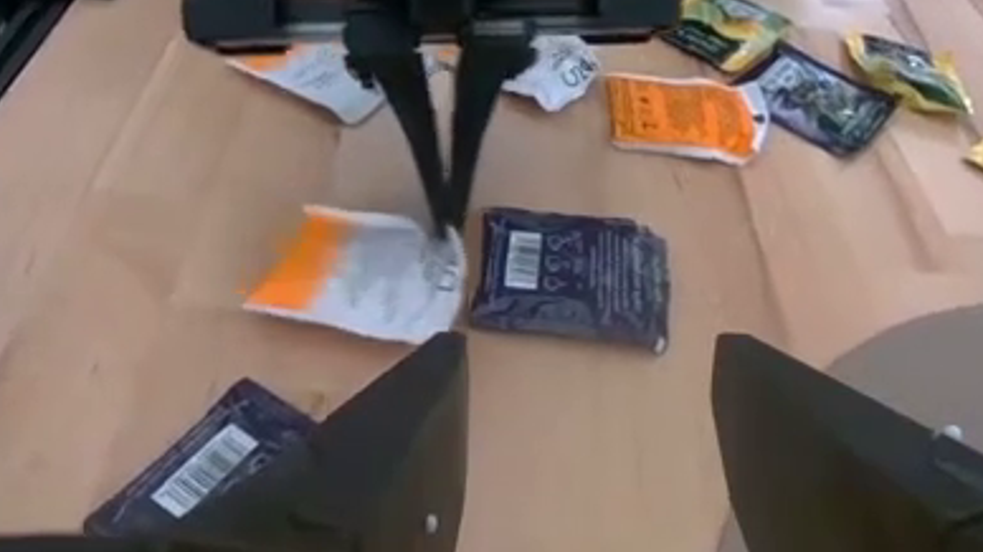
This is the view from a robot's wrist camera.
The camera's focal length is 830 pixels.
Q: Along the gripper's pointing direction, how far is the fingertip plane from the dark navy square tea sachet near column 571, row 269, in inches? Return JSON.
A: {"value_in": 7.9}
